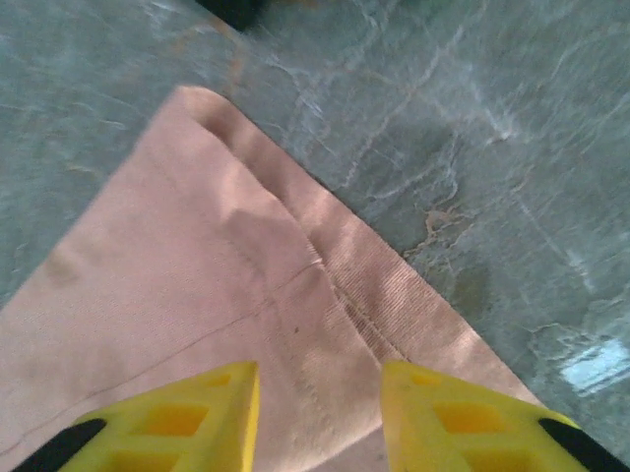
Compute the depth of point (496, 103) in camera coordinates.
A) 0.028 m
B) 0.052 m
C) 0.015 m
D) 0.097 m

D

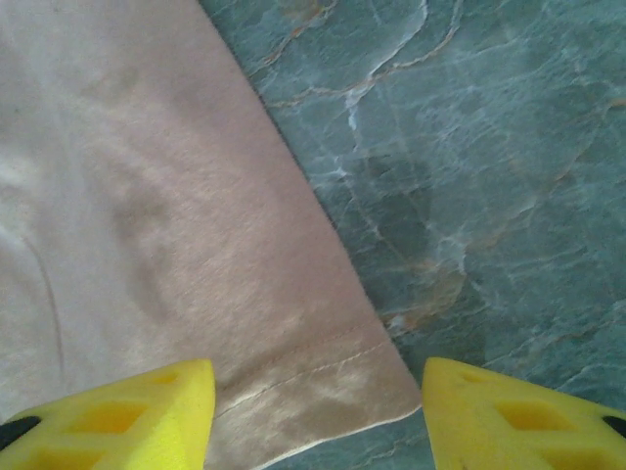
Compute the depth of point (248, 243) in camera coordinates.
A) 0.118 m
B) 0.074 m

A

